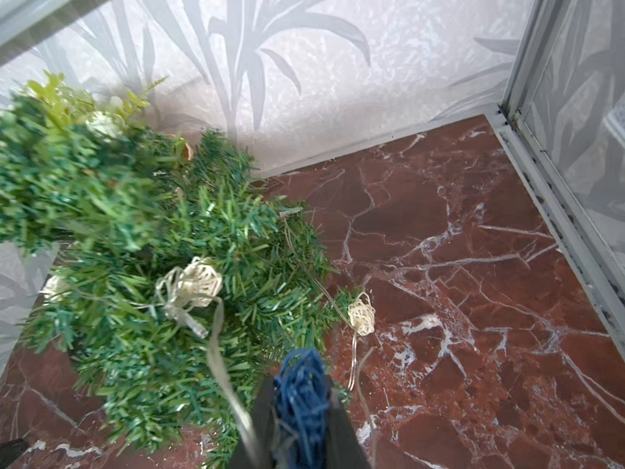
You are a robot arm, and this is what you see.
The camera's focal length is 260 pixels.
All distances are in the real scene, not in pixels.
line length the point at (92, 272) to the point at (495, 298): 436 millimetres
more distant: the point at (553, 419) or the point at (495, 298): The point at (495, 298)
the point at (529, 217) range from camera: 399 millimetres
